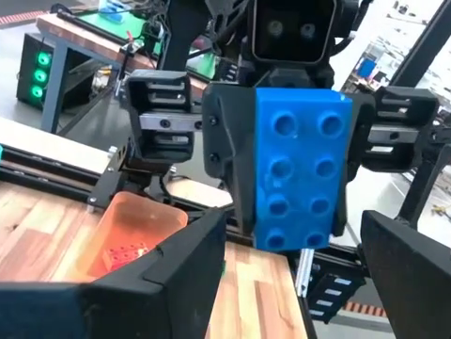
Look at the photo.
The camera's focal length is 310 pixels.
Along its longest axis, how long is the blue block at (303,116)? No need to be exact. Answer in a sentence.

The true length of the blue block at (303,116), not its pixel size, is 7 centimetres.

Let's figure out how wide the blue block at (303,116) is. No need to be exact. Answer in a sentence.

From the image, the width of the blue block at (303,116) is estimated at 3 centimetres.

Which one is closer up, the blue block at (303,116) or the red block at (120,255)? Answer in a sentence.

Of the blue block at (303,116) and the red block at (120,255), nearest the camera position is the blue block.

